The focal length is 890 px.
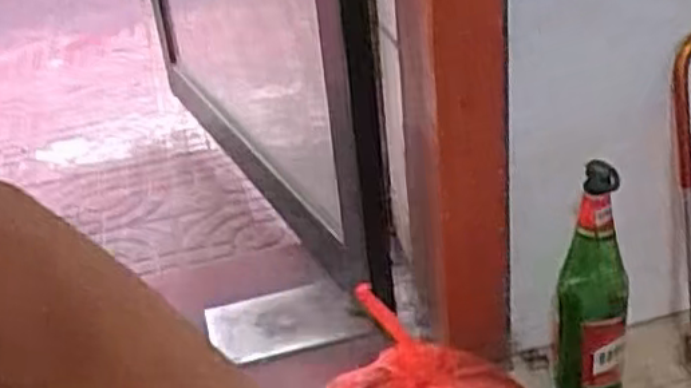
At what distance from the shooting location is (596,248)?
886 mm

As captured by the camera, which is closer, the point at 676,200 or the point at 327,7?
the point at 327,7

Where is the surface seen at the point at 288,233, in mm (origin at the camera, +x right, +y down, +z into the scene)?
(-84, 58, 1312)

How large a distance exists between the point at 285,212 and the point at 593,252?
536 mm

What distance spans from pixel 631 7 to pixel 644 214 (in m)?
0.242

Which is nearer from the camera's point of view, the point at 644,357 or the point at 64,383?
the point at 64,383

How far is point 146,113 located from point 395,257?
27.84 inches

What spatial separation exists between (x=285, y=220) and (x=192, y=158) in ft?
0.938

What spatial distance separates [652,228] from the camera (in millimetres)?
1052

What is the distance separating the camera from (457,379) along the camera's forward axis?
2.868 ft

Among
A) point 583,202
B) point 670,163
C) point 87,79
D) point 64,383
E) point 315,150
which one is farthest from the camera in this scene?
point 87,79

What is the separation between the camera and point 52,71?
1848 mm

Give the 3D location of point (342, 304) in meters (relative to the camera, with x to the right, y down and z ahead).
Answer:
(-0.004, 0.137, 1.108)

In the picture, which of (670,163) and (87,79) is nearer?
(670,163)

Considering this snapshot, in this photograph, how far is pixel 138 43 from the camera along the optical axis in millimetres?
1820

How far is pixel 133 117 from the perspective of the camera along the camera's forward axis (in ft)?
5.450

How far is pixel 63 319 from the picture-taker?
0.226 m

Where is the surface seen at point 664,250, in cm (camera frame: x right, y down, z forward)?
(38.5, 6.8, 107.2)

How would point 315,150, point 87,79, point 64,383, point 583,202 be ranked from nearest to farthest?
point 64,383
point 583,202
point 315,150
point 87,79

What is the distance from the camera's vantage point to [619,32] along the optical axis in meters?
1.023

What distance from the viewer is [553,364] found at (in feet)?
3.302

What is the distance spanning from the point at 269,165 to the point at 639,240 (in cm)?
54.3

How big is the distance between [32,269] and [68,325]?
0.019 meters
